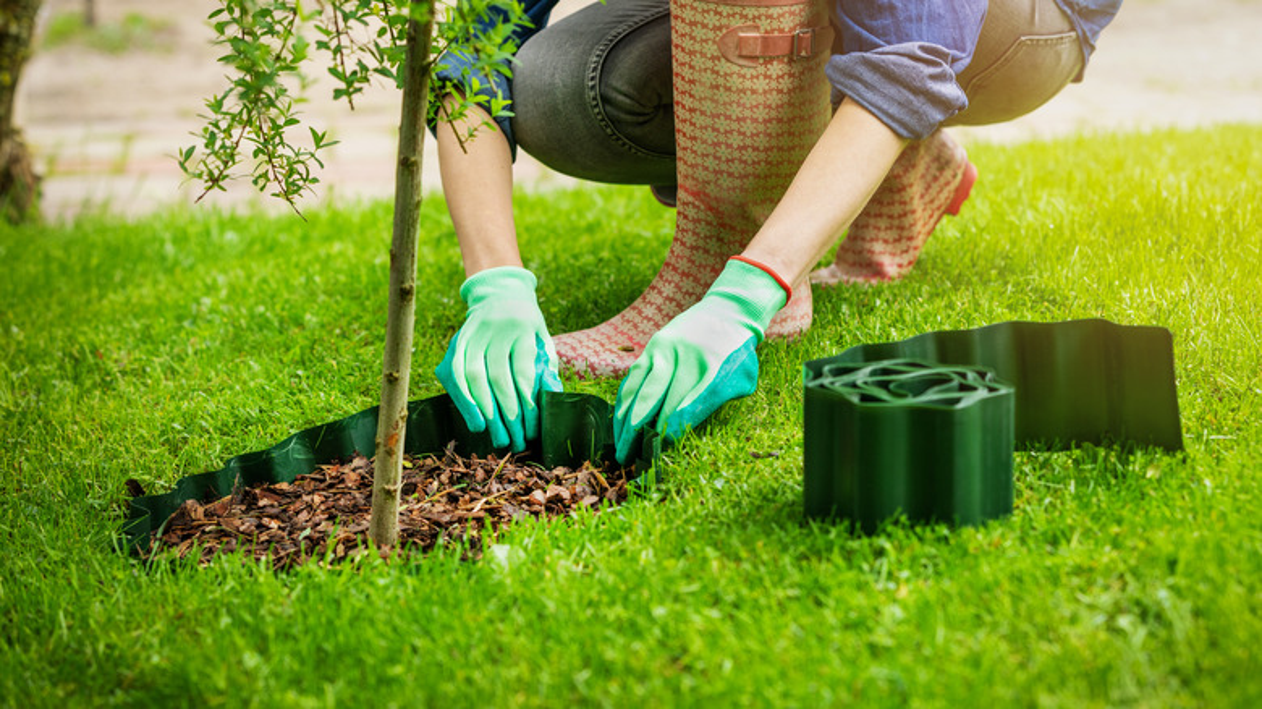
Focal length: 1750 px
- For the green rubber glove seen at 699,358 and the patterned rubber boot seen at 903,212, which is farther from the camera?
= patterned rubber boot
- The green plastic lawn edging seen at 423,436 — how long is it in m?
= 0.48
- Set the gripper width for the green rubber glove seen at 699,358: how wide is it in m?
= 0.10
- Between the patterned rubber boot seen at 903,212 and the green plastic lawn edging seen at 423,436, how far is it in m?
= 0.63
